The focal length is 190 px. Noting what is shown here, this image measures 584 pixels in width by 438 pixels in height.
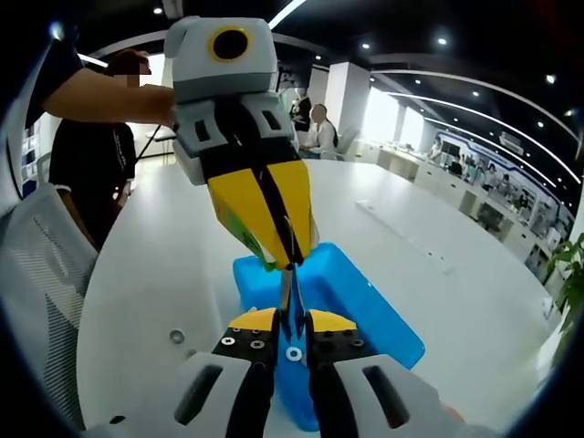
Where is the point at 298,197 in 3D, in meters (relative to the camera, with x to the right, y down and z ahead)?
(0.002, -0.012, 0.088)

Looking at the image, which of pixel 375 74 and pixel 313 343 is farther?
pixel 375 74

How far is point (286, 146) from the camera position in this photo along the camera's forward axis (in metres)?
0.103

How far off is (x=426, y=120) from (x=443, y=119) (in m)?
0.674

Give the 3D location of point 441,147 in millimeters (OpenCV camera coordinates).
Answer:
(3659, -1884, 3472)

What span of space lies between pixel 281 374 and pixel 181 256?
0.667ft

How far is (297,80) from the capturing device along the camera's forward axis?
58.98 inches

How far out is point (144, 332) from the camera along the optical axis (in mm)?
131

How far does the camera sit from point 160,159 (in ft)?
10.028

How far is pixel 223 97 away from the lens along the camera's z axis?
0.112 meters

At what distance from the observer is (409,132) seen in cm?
432.5

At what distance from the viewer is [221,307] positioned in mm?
187

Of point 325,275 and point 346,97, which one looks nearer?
point 325,275

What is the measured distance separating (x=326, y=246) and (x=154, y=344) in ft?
0.735

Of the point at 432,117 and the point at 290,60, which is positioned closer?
the point at 290,60

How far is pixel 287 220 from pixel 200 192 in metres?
0.414

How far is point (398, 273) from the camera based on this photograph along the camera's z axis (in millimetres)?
271
